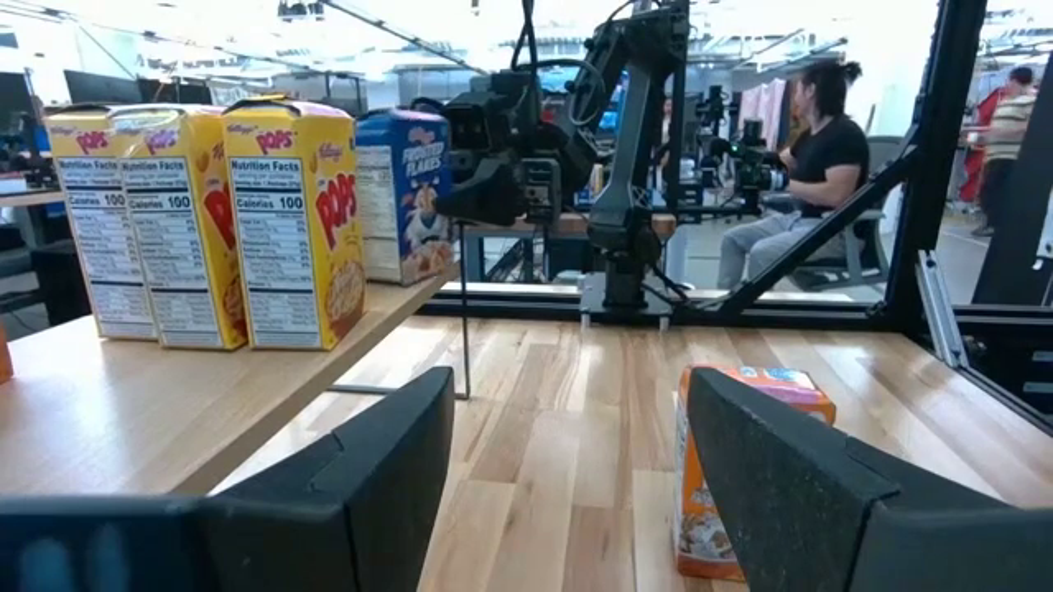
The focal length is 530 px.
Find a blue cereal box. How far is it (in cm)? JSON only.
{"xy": [403, 137], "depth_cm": 38.2}
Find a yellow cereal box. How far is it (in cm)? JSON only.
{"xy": [78, 125], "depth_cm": 26.1}
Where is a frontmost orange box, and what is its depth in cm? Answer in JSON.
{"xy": [700, 535], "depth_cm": 31.2}
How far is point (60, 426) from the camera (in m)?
0.214
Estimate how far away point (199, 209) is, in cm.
25.8
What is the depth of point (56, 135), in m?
0.265
